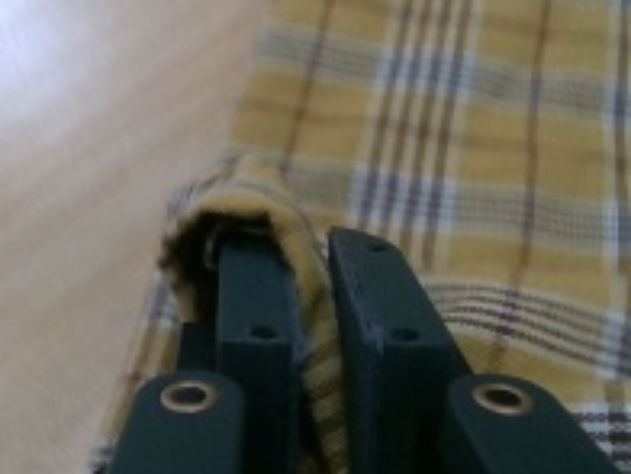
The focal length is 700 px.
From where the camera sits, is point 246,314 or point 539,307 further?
point 539,307

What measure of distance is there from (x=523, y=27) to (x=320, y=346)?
4.39 inches

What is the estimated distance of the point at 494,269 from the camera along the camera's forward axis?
11.3 centimetres

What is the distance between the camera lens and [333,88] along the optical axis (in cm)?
15.2

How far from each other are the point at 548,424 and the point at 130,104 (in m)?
0.121

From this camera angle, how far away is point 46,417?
11.8 cm

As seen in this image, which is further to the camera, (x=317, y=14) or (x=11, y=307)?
(x=317, y=14)

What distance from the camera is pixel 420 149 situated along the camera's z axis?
0.138m

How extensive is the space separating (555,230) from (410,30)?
68 millimetres

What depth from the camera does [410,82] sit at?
154 millimetres

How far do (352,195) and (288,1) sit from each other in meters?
0.064

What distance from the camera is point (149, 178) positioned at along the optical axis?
0.147 metres

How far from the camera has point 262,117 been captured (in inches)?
5.59

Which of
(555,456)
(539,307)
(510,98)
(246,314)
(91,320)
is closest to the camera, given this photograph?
(555,456)

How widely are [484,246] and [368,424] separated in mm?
49

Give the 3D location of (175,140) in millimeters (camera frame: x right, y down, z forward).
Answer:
(-31, -21, 152)

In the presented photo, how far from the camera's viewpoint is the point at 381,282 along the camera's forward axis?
0.091 m

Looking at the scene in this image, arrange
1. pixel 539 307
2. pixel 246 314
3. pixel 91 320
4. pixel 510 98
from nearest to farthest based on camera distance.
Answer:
pixel 246 314 → pixel 539 307 → pixel 91 320 → pixel 510 98

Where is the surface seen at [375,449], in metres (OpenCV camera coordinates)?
(0.006, 0.024, 0.079)

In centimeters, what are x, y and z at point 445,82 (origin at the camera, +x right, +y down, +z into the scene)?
(2.8, -3.3, 15.5)

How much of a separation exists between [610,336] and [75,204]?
10.2cm

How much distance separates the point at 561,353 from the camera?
9.9cm
